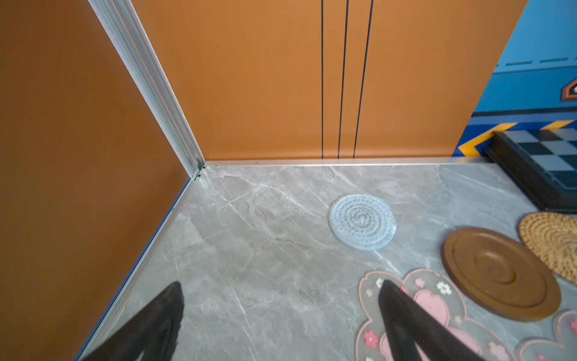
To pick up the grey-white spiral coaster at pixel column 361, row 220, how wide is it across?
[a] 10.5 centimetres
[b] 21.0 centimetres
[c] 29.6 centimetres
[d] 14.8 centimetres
[a]
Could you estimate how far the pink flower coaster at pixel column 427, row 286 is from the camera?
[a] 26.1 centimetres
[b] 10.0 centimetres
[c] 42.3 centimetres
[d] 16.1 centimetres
[a]
